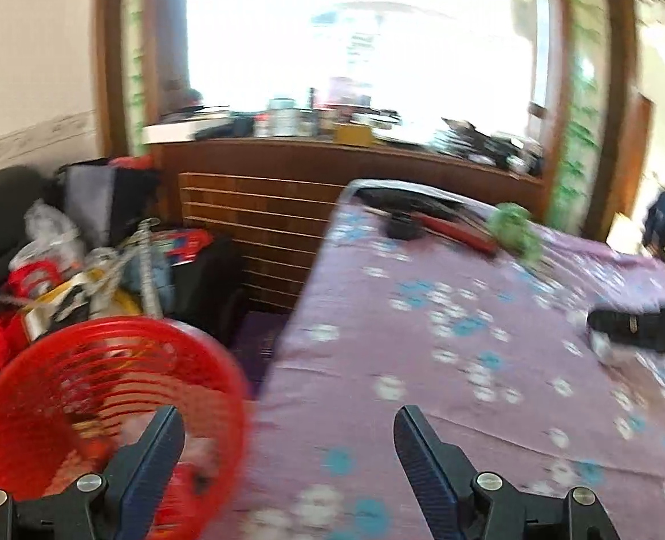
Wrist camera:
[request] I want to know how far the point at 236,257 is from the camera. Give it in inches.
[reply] 41.7 inches
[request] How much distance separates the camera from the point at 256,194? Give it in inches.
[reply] 39.3 inches
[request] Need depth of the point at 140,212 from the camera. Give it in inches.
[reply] 40.4 inches
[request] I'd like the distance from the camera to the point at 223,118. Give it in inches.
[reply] 37.8 inches
